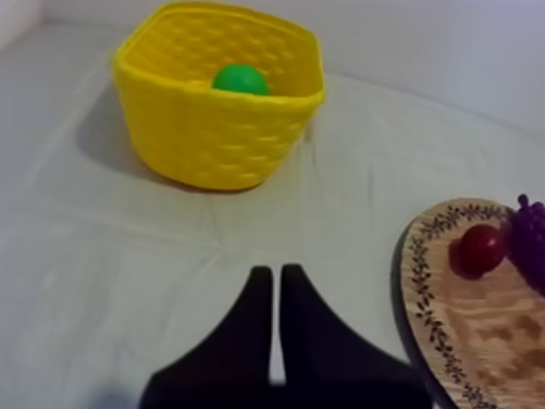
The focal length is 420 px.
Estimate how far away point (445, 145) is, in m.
0.582
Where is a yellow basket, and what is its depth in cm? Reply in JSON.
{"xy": [214, 136], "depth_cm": 34.8}
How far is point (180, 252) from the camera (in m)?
0.356
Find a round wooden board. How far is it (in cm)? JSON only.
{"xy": [493, 333], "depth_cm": 34.4}
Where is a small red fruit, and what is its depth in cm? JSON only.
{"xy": [480, 249], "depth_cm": 37.9}
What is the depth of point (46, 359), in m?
0.256
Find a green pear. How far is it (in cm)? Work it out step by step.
Position in the image: (240, 79)
Edges: (216, 74), (266, 82)
Apparent size = √((266 − 216)² + (82 − 74)²) = 51 px
True size ≈ 5.7 cm
Depth = focal length × true size / apparent size = 420 × 5.7 / 51 = 46.9 cm
